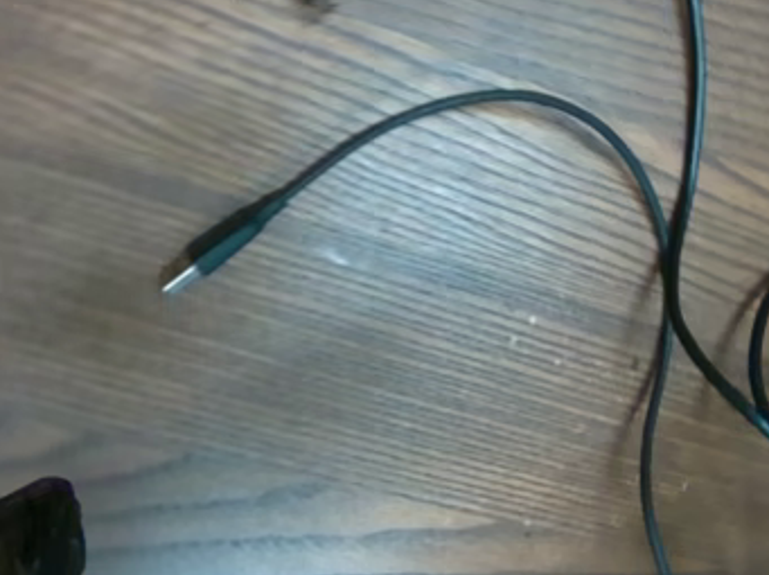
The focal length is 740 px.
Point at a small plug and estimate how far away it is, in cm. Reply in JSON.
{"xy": [237, 228], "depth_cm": 24.5}
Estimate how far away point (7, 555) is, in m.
0.079
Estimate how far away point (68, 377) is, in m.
0.247
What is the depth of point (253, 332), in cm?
26.0
